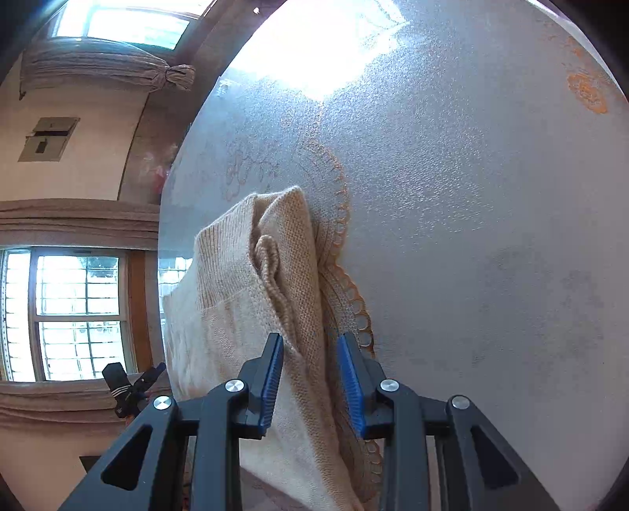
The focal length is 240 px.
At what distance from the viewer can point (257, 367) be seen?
0.096 metres

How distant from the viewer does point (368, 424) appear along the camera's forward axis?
0.066 metres

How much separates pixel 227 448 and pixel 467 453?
6.9 centimetres

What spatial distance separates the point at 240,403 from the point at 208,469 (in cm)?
3.2

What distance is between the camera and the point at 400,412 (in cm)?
6.5

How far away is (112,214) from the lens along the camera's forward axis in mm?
1197

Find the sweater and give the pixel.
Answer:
[299,275]

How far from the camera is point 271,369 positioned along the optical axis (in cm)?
9.6

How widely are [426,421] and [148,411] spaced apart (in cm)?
9.5

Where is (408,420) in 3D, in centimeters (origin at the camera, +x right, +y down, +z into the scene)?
(3.1, 4.5, 6.1)

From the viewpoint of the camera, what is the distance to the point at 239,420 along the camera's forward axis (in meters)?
0.066

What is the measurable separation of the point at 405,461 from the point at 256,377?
6.3 centimetres

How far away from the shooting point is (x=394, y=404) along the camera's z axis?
0.227 feet

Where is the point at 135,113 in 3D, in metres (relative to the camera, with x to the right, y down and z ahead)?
(-1.533, -1.422, 1.312)

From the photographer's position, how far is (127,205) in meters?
1.259
